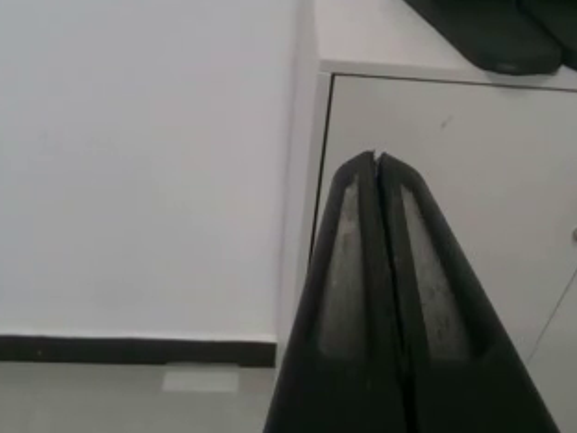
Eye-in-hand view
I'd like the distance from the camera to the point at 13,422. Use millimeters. 996 mm
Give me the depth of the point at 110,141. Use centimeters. 78.1 cm
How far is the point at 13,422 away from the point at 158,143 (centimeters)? 55.1 cm
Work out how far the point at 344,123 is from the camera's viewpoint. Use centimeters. 42.5 cm
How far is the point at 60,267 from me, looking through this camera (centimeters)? 92.8 cm
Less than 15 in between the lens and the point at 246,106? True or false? false
